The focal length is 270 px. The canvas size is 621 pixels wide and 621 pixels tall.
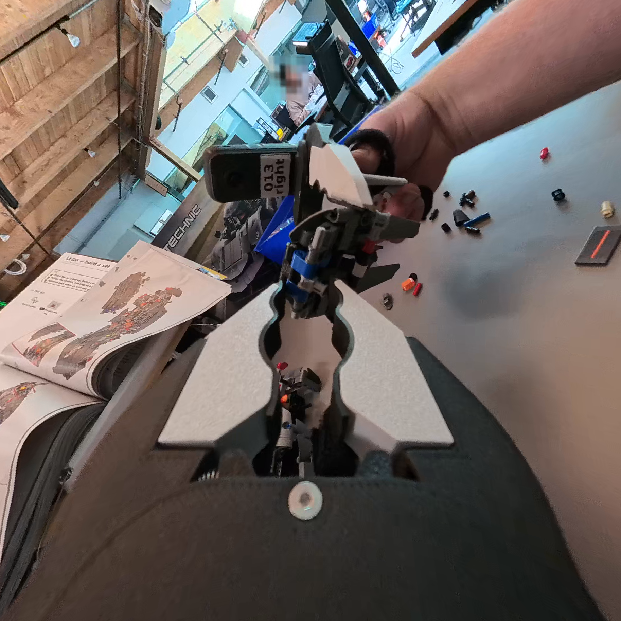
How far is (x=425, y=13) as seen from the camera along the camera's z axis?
12.903 ft

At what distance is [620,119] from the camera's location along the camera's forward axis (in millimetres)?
236

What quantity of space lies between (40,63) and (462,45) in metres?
5.415

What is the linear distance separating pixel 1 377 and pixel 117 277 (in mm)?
196

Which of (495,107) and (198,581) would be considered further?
(495,107)

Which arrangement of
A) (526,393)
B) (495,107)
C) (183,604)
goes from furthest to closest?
(495,107), (526,393), (183,604)

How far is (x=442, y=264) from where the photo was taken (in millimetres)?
299

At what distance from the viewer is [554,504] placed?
0.145m

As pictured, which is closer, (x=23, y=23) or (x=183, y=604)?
(x=183, y=604)

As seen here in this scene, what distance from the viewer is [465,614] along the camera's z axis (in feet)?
0.124

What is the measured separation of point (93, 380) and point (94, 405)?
32 mm

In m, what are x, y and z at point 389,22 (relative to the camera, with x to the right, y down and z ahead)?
(1.196, -4.373, 4.161)

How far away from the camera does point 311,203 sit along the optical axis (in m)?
0.235

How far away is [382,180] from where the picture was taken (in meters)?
0.168

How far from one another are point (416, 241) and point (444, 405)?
1.053 feet

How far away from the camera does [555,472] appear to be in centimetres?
15.1

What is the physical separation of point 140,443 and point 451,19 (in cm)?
174.1

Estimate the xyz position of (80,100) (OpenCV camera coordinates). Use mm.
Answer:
(-3675, -3350, 4315)

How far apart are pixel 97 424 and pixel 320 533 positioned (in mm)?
365

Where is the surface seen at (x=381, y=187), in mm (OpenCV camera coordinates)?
(51, -88, 197)

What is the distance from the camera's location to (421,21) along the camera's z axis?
3.931m

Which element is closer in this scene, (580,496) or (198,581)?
(198,581)

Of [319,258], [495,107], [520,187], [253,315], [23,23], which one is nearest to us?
[253,315]
